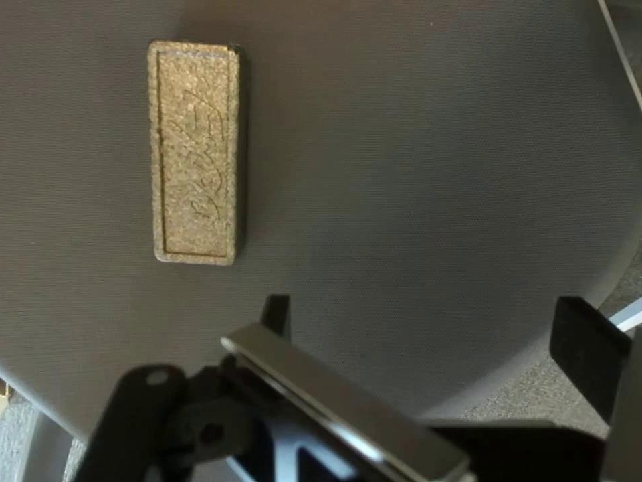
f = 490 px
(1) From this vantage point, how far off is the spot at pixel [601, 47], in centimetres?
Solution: 27.6 cm.
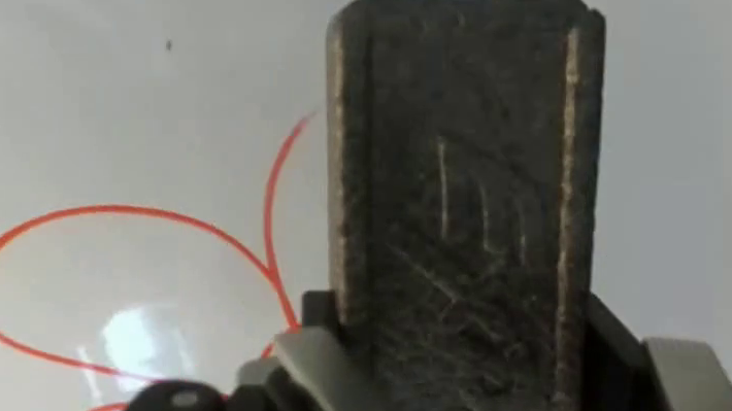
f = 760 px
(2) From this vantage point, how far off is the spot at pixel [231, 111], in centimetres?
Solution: 25.3 cm.
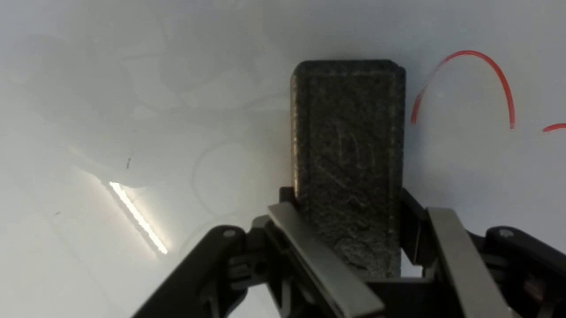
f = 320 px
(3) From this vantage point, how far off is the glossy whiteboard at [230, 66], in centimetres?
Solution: 17.6 cm.
